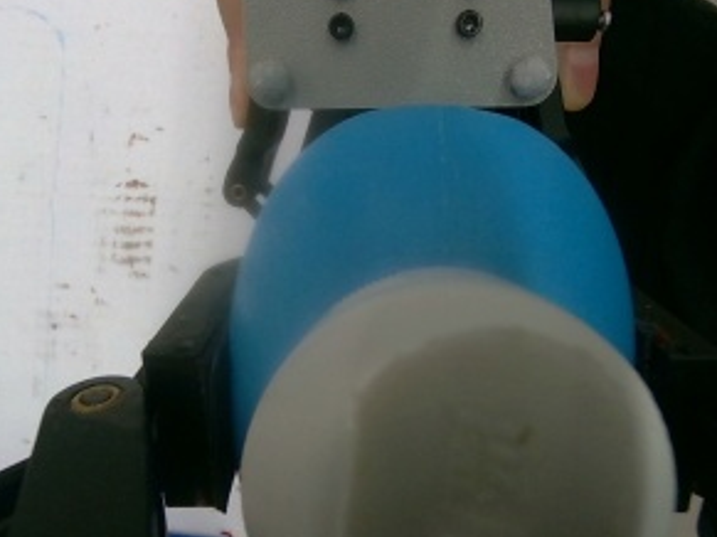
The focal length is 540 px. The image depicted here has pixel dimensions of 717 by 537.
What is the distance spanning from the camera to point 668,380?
0.08 metres

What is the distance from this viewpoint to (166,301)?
395mm

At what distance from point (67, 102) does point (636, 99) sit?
44.9 centimetres

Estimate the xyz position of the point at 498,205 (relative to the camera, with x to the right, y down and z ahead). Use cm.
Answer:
(2.1, -1.0, 8.2)

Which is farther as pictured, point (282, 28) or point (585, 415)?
point (282, 28)

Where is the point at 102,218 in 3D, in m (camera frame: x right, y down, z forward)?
(-0.189, -0.037, 0.391)

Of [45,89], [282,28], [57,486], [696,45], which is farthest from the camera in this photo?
[696,45]

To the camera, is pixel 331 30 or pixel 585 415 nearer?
pixel 585 415

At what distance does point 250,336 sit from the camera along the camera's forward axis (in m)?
0.09

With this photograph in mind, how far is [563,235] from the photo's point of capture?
0.275 feet

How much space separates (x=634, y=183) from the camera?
45.4 cm

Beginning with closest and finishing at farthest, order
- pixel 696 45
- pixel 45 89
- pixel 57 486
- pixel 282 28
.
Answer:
pixel 57 486 → pixel 282 28 → pixel 45 89 → pixel 696 45

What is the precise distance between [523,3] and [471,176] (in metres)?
0.08

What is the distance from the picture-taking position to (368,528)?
60 mm

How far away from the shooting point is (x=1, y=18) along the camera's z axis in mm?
380

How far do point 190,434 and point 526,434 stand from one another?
49 mm

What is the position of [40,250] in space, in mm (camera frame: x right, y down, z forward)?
(-237, -14, 394)

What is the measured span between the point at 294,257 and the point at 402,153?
2.4cm

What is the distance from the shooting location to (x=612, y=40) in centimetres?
45.0

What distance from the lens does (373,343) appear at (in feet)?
0.20

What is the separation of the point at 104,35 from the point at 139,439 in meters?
0.40

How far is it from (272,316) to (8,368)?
16.36 inches

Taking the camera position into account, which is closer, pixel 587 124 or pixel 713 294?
pixel 713 294
